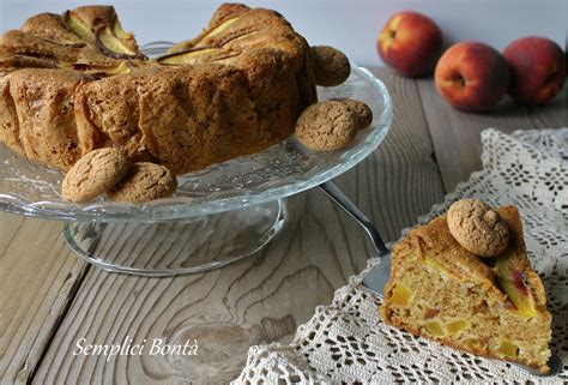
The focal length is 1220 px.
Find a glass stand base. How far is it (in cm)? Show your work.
Position in the image: (176, 240)
Edges: (73, 250), (282, 226)
Size in pixels = sqrt((282 - 73)**2 + (250 - 226)**2) = 210 px
Actual size ~ 14.8 cm
Depth = focal length * actual size / size in pixels = 1220 * 14.8 / 210 = 86.0 cm
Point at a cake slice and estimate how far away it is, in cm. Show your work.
Position in the image: (470, 295)
Edges: (392, 259), (550, 331)
Size in pixels = sqrt((550 - 392)**2 + (331 - 259)**2) = 174 px
Actual size ~ 10.6 cm
Depth = focal length * actual size / size in pixels = 1220 * 10.6 / 174 = 74.3 cm
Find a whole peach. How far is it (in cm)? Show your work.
Position in the image: (471, 76)
Edges: (436, 65), (506, 86)
Size in pixels = sqrt((506 - 436)**2 + (86 - 65)**2) = 73 px
Actual size ~ 6.3 cm
Depth = focal length * actual size / size in pixels = 1220 * 6.3 / 73 = 105.3 cm
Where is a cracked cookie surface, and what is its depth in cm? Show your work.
Position in the image: (94, 174)
Edges: (61, 194), (124, 155)
Size in pixels = sqrt((124 - 61)**2 + (194 - 155)**2) = 74 px
Actual size ~ 4.5 cm
Depth = focal length * actual size / size in pixels = 1220 * 4.5 / 74 = 74.2 cm
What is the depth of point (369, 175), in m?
0.963
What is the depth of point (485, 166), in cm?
96.3
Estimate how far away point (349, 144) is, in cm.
82.4
